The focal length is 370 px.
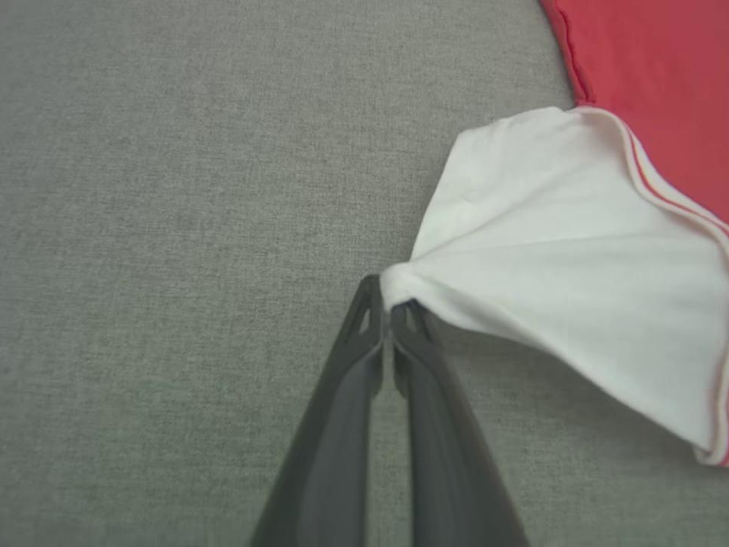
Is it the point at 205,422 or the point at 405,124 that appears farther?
the point at 405,124

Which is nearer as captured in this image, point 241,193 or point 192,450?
point 192,450

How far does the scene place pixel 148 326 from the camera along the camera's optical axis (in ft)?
0.44

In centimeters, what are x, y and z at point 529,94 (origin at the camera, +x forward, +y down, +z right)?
(18.2, -9.1, 8.4)

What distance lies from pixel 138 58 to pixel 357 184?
0.442 feet

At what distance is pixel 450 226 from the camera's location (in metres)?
0.14

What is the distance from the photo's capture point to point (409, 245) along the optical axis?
149 millimetres

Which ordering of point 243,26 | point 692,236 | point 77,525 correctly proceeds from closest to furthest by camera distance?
point 77,525 < point 692,236 < point 243,26

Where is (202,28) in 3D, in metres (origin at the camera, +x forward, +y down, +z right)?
(0.193, -0.132, -0.087)

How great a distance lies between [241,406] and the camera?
5.05 inches

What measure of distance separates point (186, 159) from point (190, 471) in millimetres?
121

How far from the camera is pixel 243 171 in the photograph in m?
0.16

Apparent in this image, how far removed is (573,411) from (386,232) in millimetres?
96

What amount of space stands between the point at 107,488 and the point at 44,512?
2.1 cm

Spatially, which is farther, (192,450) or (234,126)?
(234,126)

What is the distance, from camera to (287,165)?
159 mm

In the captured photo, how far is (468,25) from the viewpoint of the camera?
20.2cm

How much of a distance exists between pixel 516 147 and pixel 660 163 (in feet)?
0.27

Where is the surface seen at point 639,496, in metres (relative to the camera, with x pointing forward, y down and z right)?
(0.126, 0.079, 0.096)

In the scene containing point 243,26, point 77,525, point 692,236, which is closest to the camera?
point 77,525

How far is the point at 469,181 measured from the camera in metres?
0.15

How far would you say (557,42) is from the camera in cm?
20.0

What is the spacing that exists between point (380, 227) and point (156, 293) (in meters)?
0.09
